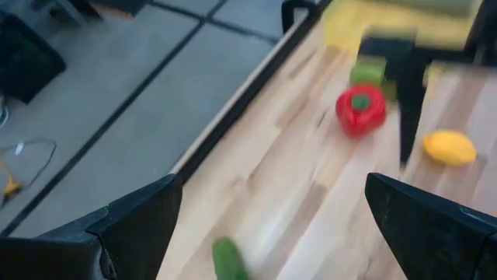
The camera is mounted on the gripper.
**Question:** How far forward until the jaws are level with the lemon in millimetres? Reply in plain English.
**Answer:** 251 millimeters ahead.

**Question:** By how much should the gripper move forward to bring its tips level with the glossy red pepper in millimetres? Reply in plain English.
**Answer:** Around 296 millimeters to go.

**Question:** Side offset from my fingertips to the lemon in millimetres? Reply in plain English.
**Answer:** Probably 285 millimeters to the right.

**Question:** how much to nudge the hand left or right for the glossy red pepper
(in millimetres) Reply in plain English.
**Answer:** 161 millimeters to the right to line up with the glossy red pepper.

